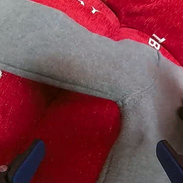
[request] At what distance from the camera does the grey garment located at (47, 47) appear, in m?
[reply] 0.132 m
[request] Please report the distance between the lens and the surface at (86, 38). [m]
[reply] 0.174 m
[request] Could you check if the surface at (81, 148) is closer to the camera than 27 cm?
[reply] yes
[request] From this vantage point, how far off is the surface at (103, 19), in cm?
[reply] 26.2 cm
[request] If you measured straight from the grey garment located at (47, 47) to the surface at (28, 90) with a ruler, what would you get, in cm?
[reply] 5.0 cm
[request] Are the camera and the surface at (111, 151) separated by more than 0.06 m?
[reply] yes
